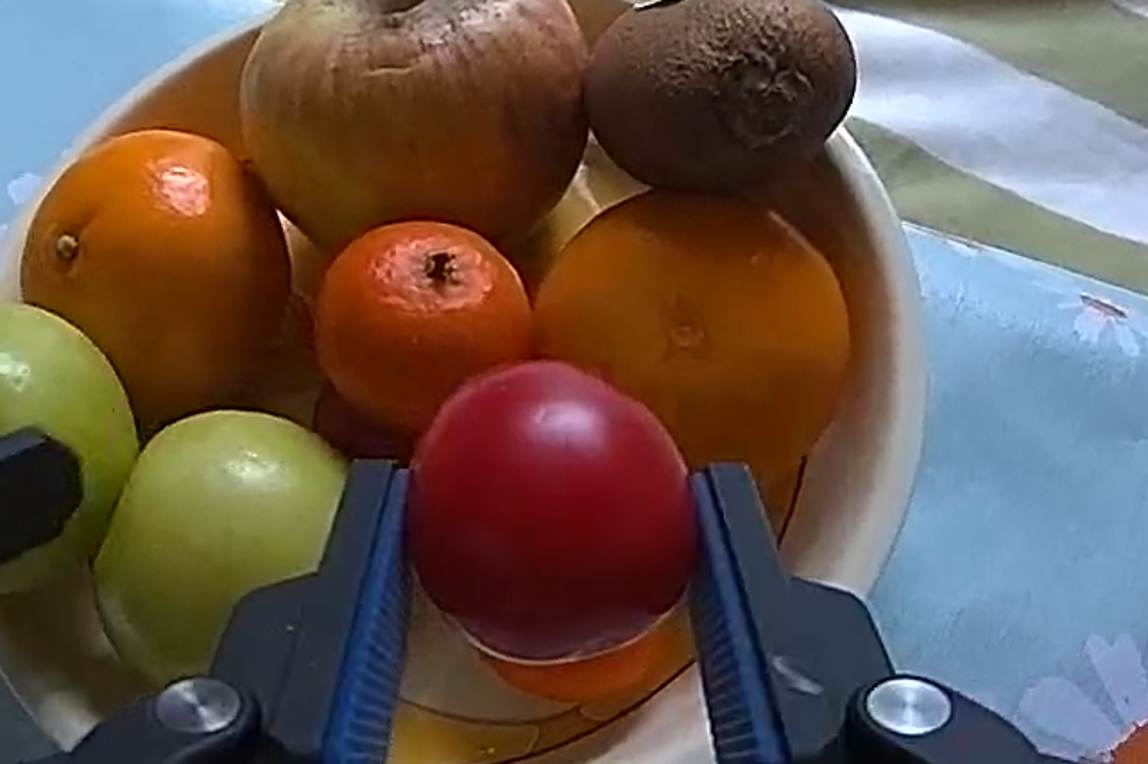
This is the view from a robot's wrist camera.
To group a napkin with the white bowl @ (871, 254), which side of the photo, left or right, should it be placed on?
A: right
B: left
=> A
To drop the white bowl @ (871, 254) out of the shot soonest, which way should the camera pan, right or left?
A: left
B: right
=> A
